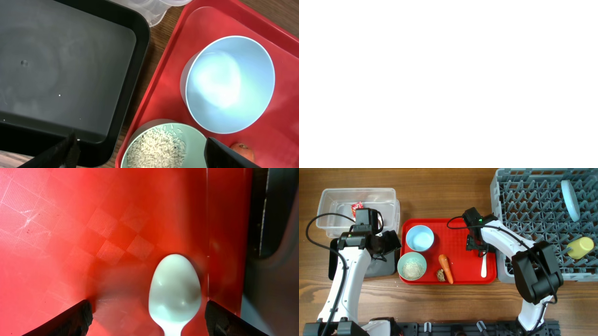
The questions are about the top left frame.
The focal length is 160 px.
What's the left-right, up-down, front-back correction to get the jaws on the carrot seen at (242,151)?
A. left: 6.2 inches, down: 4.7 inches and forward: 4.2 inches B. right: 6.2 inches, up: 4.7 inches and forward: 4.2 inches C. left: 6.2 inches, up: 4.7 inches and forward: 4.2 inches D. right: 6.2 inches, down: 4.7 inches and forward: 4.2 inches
D.
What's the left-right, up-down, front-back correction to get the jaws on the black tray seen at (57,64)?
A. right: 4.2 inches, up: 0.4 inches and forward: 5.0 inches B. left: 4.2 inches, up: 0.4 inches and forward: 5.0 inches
B.
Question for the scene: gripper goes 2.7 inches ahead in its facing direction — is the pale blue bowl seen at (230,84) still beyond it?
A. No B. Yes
B.
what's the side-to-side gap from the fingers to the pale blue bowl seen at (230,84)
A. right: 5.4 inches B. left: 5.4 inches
A.
